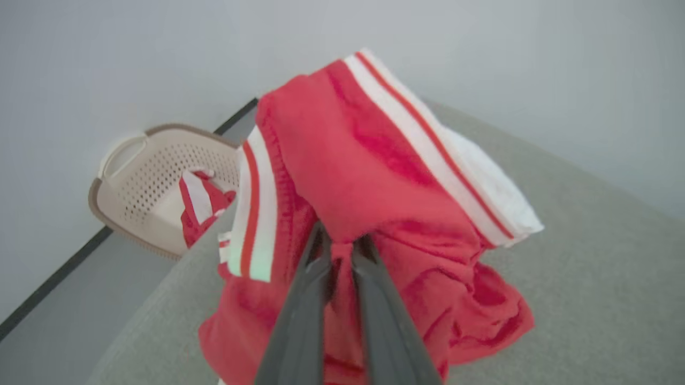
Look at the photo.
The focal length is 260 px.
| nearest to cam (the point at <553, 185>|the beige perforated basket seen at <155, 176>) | The point at <553, 185> |
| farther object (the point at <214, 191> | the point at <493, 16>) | The point at <214, 191> |
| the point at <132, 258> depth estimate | 49 centimetres |
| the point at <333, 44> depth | 50 centimetres |
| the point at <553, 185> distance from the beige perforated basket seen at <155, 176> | 67 centimetres |
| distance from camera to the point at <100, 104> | 41 centimetres |
